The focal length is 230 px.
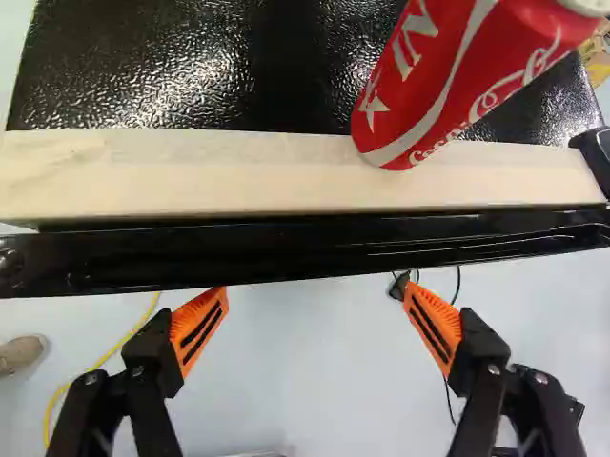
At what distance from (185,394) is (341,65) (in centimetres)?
99.7

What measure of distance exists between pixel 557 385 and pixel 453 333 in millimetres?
43

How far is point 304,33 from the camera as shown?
16.9cm

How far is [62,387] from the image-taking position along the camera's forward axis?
0.679 m

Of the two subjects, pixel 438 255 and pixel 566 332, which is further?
pixel 566 332

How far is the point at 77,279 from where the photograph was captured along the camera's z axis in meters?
0.130

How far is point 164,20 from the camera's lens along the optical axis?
150mm

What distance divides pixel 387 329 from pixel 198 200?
1012mm

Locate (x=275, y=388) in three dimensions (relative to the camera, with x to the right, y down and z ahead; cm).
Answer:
(-13.9, 55.5, 83.4)

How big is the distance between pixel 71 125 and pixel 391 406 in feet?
3.890

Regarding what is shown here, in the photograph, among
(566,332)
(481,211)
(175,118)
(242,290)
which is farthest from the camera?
(566,332)

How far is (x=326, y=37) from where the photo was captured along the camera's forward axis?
17.2cm

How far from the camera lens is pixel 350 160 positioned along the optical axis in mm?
152

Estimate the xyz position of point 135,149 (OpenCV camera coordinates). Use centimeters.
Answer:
(-10.5, -5.2, 13.3)

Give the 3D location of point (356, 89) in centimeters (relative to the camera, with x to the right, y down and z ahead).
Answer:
(3.2, -11.2, 17.0)

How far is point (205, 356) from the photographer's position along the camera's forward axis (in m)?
0.796

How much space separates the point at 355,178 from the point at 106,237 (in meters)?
0.151

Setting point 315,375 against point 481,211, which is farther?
point 315,375

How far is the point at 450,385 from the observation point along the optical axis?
0.121 meters

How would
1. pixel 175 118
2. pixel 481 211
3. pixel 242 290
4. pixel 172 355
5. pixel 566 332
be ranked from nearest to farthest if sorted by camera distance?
1. pixel 172 355
2. pixel 175 118
3. pixel 481 211
4. pixel 242 290
5. pixel 566 332

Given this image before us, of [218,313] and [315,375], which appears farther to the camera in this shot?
[315,375]

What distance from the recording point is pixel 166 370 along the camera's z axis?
0.112 meters

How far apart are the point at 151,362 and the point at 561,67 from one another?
419 mm
